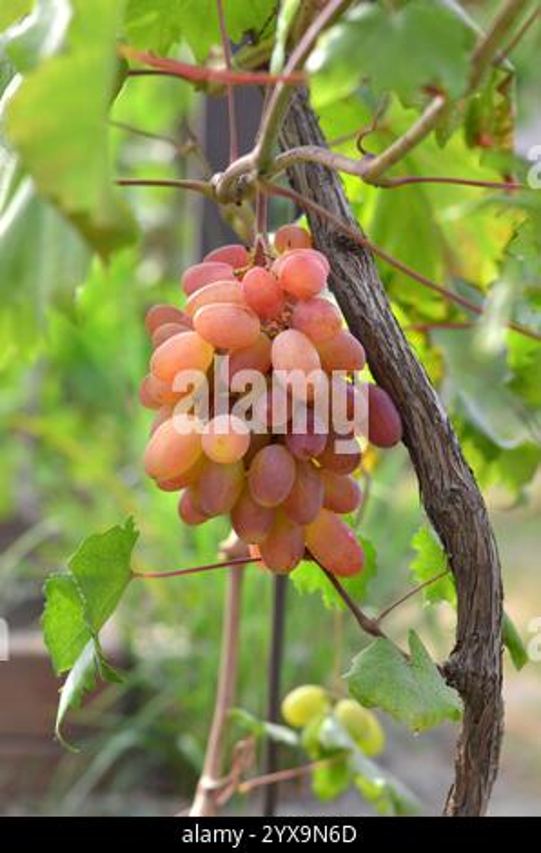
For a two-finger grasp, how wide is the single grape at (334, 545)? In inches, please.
about 0.8 inches
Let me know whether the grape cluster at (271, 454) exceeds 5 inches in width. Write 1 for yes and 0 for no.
0
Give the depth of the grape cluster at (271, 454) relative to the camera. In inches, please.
about 34.7 inches
